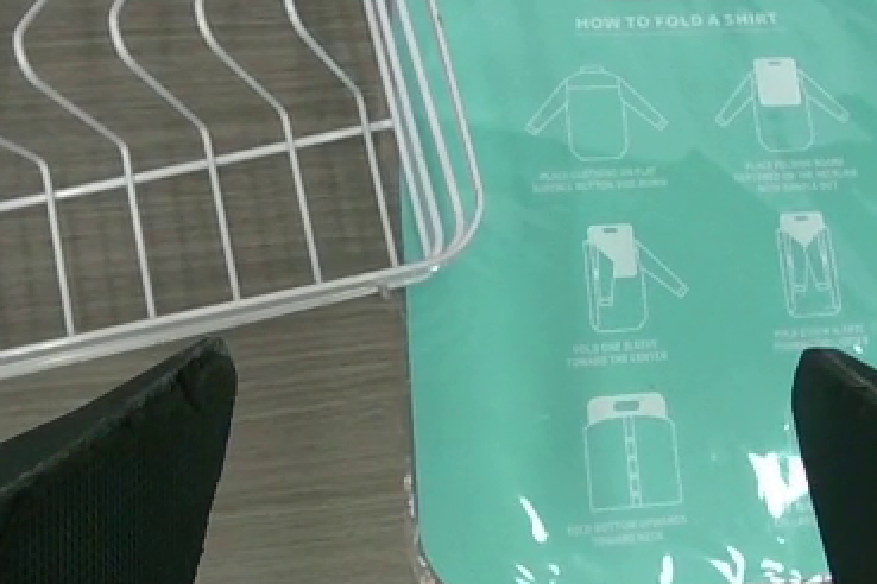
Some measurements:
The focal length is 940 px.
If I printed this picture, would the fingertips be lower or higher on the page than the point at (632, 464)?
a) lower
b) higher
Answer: b)
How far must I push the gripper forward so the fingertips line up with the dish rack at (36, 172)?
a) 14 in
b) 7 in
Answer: b)
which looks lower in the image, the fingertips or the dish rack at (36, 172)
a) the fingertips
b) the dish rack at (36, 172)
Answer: a)
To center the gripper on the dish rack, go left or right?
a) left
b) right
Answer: a)
